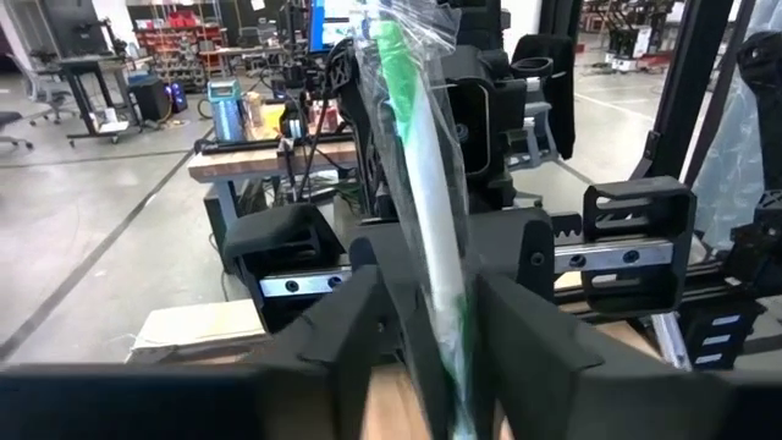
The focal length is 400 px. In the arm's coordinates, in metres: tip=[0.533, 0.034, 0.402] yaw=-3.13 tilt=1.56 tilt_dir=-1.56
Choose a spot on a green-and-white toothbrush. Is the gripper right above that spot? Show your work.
Green-and-white toothbrush: pixel (422, 196)
Going straight down, the gripper lands at: (432, 328)
Gap right in the picture: about 0.000 m
Gap up in the picture: about -0.004 m
Picture right, in the arm's axes = (cos(yaw), sin(yaw)) = (cos(-3.13), sin(-3.13)) = (-1.000, -0.012)
Picture up, in the arm's axes = (-sin(yaw), cos(yaw)) = (0.012, -1.000)
Move = gap right * picture right + gap up * picture up = 0.000 * (-1.000, -0.012) + (-0.004) * (0.012, -1.000) = (0.000, 0.004) m
Target = tip + move = (0.533, 0.034) + (0.000, 0.004) = (0.533, 0.038) m
Distance to move = sqrt(0.000^2 + 0.004^2) = 0.004 m
Lined up (within 0.02 m)? 0.004 < 0.02, so yes
